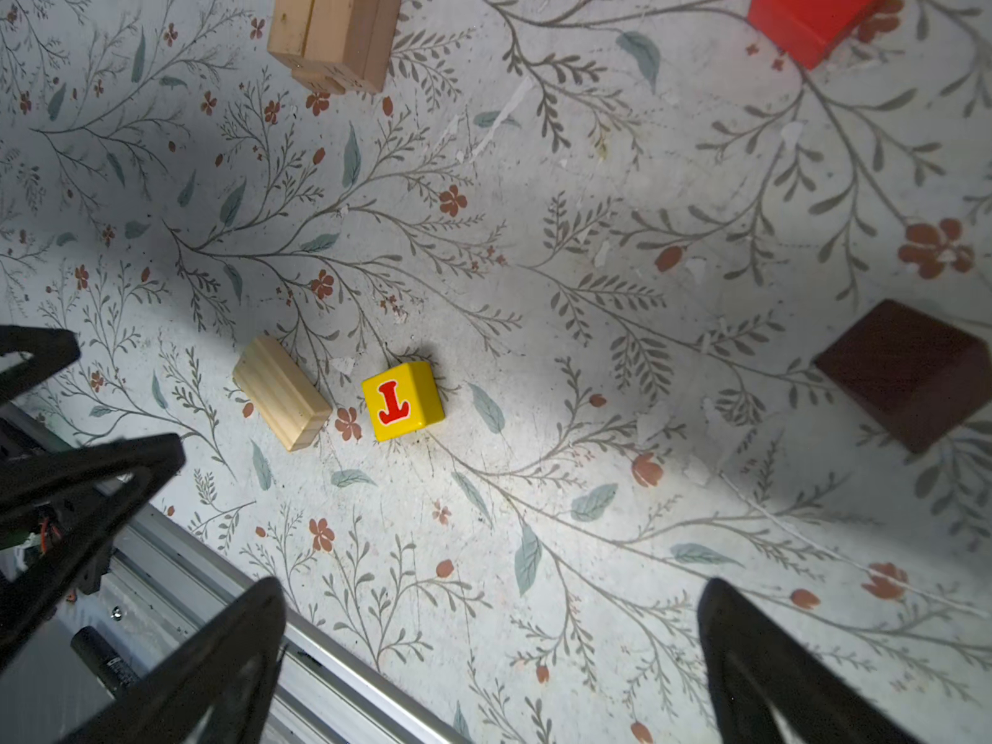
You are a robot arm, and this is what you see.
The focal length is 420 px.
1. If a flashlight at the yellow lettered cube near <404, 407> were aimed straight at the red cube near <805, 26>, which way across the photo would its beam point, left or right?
right
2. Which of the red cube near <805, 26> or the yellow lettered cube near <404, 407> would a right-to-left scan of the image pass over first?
the red cube
